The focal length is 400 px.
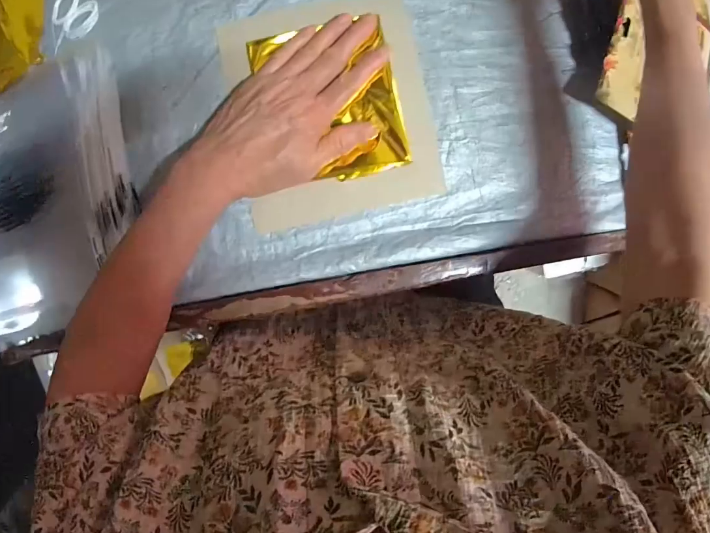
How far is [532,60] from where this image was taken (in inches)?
12.53

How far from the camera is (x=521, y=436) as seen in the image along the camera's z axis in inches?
8.36

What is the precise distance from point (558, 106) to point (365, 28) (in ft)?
0.634

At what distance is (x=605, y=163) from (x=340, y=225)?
27.4 cm

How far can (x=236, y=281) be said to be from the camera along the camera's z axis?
0.334 meters

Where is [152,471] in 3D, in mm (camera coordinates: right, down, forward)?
(-128, 124, 203)

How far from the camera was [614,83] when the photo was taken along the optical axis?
29.3cm

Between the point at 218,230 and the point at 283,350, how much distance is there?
0.115 metres

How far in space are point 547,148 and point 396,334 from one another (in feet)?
0.742

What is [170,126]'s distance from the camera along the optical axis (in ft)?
1.013

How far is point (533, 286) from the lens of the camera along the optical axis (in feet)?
3.661

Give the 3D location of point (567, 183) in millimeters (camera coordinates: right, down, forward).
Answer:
(202, -82, 342)

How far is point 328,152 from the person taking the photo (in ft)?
1.003

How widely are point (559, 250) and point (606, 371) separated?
0.505 feet

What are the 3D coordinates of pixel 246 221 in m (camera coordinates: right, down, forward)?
(-0.092, -0.038, 0.330)

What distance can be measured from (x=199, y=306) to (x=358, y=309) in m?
0.149

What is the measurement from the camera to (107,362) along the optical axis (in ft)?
0.840

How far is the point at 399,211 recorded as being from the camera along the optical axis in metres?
0.341
